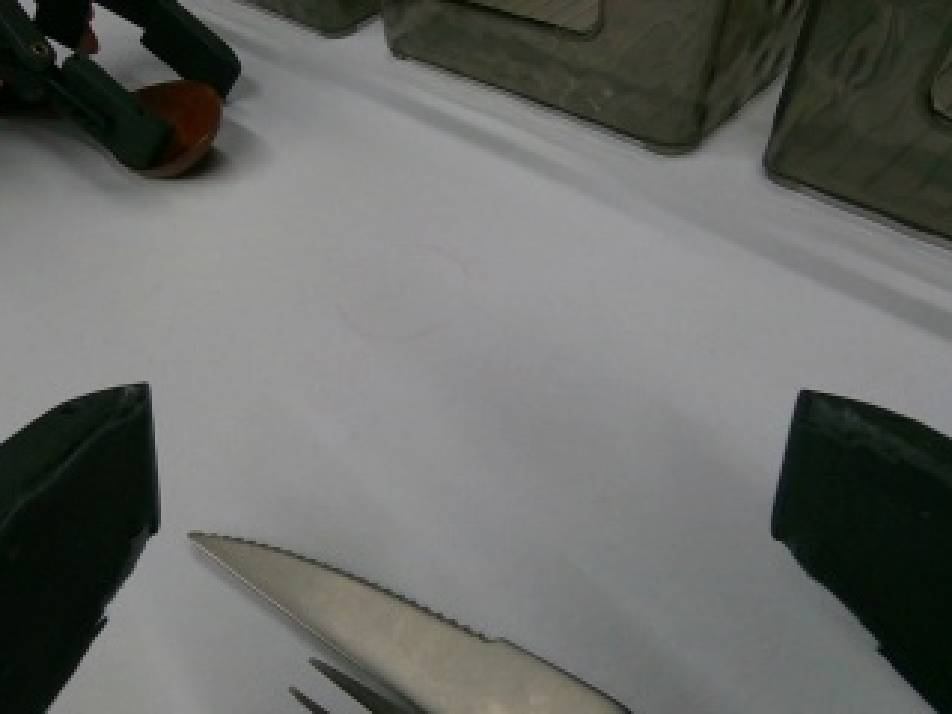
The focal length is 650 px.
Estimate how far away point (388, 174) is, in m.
0.229
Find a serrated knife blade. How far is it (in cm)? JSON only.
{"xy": [462, 673], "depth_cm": 12.2}
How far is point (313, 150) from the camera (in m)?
0.247
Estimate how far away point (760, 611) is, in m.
0.121
